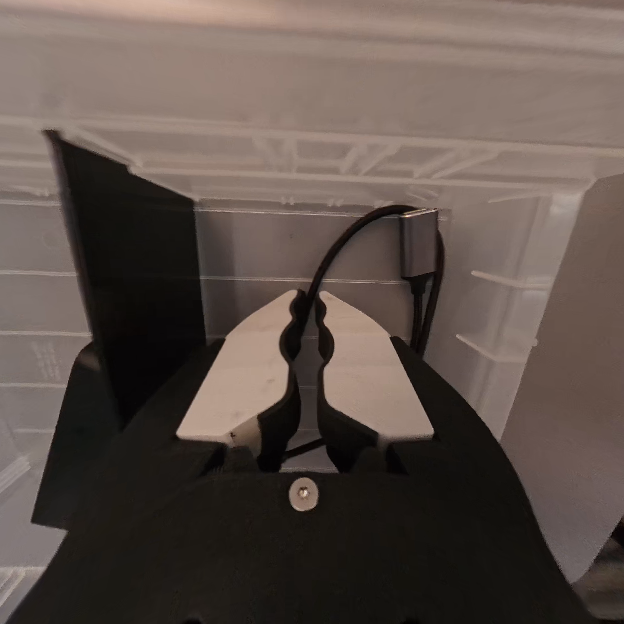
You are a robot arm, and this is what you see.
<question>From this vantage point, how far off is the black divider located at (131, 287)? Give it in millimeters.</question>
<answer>83 mm.</answer>
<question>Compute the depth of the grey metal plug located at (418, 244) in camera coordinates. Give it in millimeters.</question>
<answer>The camera is 126 mm from the grey metal plug located at (418, 244).</answer>
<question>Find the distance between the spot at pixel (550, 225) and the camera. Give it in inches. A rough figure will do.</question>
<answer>It's about 4 in away.</answer>
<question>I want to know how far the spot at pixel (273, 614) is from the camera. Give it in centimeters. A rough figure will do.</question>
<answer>The camera is 4 cm from the spot at pixel (273, 614).</answer>
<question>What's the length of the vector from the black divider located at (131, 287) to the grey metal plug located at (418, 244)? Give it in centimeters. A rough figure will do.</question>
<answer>I'd say 12 cm.</answer>
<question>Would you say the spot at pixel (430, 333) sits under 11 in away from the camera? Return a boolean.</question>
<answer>true</answer>
